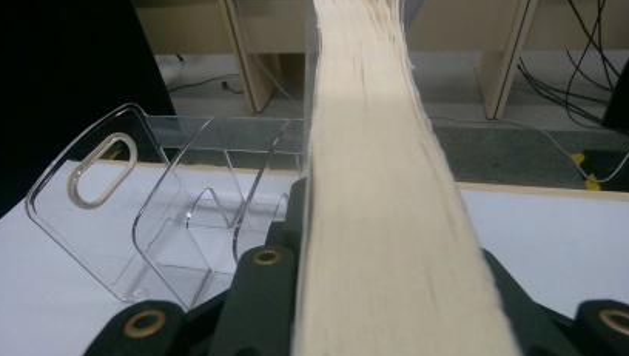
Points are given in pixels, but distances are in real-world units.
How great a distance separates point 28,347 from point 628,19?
5.647 ft

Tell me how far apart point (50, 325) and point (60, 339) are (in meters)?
0.024

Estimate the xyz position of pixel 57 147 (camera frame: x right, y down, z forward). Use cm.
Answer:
(-102.1, -12.3, 133.7)

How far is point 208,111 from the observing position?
1.882m

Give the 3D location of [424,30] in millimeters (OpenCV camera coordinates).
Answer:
(443, -595, 1341)

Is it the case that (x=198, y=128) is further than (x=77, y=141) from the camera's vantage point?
Yes

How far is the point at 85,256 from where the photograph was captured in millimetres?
288

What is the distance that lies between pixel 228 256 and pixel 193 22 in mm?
1509

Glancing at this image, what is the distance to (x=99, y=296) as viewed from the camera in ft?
1.112

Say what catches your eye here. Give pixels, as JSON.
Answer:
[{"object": "upright book", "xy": [378, 196]}]

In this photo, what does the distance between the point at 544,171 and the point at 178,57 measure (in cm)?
241.6

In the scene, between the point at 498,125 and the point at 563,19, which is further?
the point at 498,125

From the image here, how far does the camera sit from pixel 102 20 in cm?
118.3

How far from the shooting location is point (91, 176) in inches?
13.62

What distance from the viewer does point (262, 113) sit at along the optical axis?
1811 millimetres

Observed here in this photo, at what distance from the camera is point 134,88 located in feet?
4.460

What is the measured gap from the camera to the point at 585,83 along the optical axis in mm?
1666
